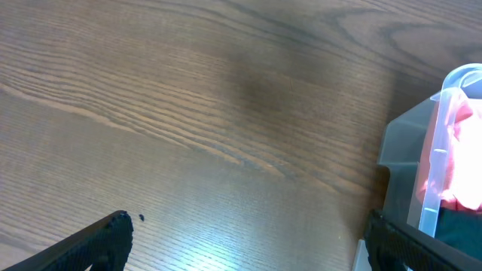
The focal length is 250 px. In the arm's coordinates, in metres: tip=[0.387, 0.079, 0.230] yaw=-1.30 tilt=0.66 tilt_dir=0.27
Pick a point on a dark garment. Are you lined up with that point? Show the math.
Dark garment: at (459, 224)
Going straight down, the gripper lands at: (241, 196)
Gap right in the picture ≈ 0.175 m
Gap up in the picture ≈ -0.015 m
Picture right, in the arm's axes = (cos(yaw), sin(yaw)) = (cos(-1.30), sin(-1.30)) = (0.267, -0.964)
Picture up, in the arm's axes = (-sin(yaw), cos(yaw)) = (0.964, 0.267)
Move = gap right · picture right + gap up · picture up = 0.175 · (0.267, -0.964) + (-0.015) · (0.964, 0.267) = (0.032, -0.173) m
Target = tip + move = (0.387, 0.079) + (0.032, -0.173) = (0.419, -0.094) m
Length of the move = √(0.032² + (-0.173)²) = 0.176 m
Lined up (within 0.02 m)? 0.176 ≥ 0.02, so no
